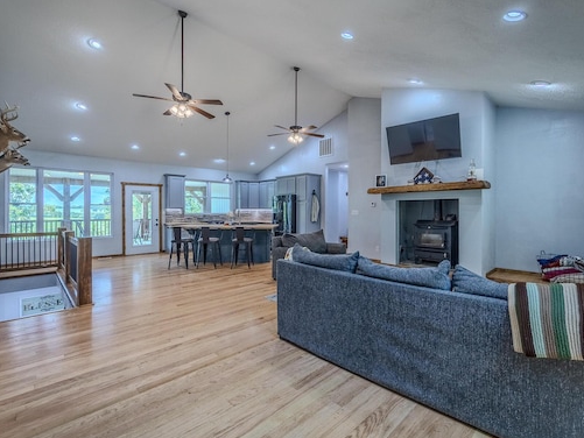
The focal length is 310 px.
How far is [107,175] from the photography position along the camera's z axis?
845 cm

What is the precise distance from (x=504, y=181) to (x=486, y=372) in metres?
4.84

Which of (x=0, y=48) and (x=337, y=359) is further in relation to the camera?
(x=0, y=48)

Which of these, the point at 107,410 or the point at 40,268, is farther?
the point at 40,268

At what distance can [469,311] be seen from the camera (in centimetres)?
172

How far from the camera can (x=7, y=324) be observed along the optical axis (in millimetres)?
3415

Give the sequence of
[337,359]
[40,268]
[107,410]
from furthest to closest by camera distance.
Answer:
1. [40,268]
2. [337,359]
3. [107,410]

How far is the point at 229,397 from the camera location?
2.09 meters

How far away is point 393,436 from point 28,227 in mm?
8791

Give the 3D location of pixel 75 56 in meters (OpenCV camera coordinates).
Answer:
(-3.31, -2.50, 4.86)

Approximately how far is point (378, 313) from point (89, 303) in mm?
3751

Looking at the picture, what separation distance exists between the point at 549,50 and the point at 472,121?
7.19ft

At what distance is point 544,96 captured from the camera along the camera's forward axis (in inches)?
162

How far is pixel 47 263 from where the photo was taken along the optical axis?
7190 mm

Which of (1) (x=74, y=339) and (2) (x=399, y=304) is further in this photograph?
(1) (x=74, y=339)

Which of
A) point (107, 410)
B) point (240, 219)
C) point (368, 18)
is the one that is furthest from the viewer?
point (240, 219)

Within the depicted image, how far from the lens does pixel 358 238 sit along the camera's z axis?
7.09 m

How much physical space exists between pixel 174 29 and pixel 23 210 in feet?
19.0

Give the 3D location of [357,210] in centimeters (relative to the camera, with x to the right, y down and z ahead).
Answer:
(151, -21, 712)

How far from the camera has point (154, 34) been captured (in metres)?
4.71

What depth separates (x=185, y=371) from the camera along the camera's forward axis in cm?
244

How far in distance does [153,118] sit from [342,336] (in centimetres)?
634

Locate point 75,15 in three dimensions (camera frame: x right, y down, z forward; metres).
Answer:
(-2.86, -2.70, 4.18)
